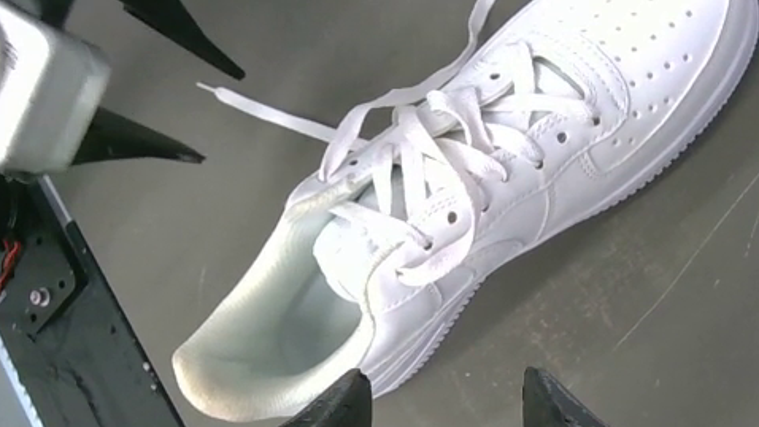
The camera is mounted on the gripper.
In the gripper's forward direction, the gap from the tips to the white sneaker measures 5.3 inches.
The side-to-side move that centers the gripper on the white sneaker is 2.4 inches to the right.
